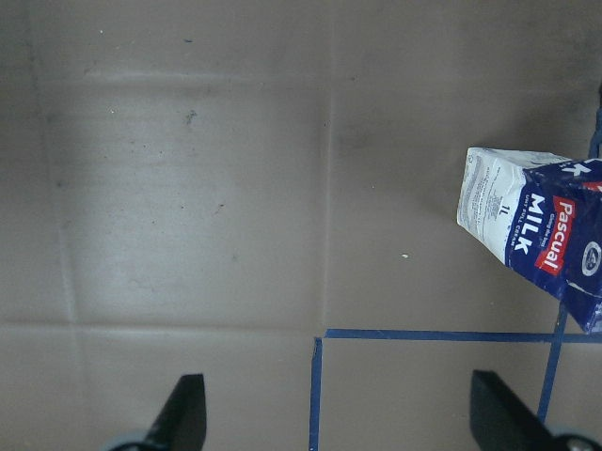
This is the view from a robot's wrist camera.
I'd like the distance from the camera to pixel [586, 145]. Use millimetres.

About 383mm

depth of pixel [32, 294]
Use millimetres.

About 431mm

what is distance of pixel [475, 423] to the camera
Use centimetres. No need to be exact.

About 14cm

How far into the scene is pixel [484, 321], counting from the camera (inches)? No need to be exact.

About 17in

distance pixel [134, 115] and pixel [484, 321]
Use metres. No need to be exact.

About 0.38m

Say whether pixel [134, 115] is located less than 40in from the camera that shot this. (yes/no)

Yes

